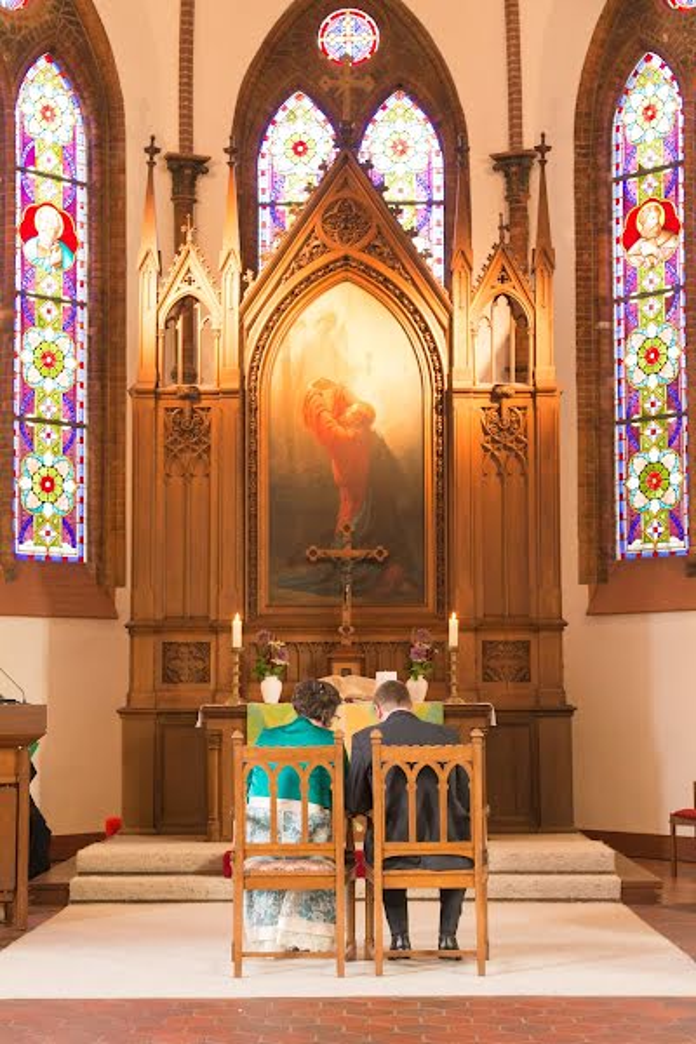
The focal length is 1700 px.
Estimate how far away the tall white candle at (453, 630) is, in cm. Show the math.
Edges: (453, 611), (453, 649)
Physical size ≈ 32.3 cm
Apparent size = 649 - 611 = 38 px
Distance from the camera = focal length * physical size / apparent size = 1700 * 32.3 / 38 = 1445.0 cm
